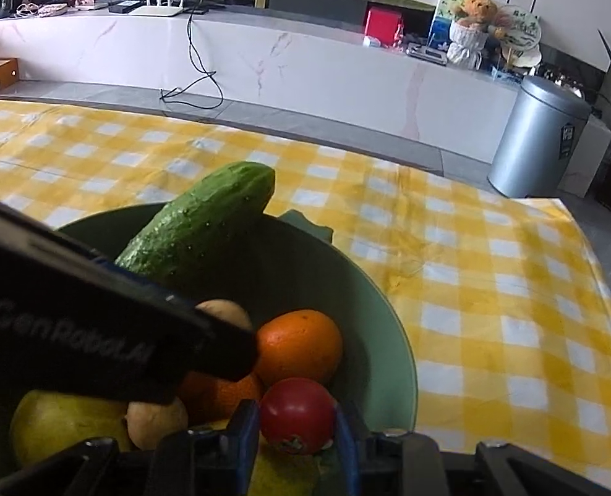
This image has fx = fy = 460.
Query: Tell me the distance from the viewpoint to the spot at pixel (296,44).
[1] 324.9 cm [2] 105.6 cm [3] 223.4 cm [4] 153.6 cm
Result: [4] 153.6 cm
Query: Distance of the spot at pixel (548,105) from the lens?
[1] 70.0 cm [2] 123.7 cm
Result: [2] 123.7 cm
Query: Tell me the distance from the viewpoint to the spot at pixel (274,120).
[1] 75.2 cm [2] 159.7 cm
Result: [2] 159.7 cm
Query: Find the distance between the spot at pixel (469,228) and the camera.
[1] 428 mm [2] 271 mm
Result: [1] 428 mm
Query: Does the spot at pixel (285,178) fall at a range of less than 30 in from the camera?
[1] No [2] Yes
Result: [2] Yes
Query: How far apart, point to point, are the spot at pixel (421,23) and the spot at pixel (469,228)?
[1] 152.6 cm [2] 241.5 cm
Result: [1] 152.6 cm
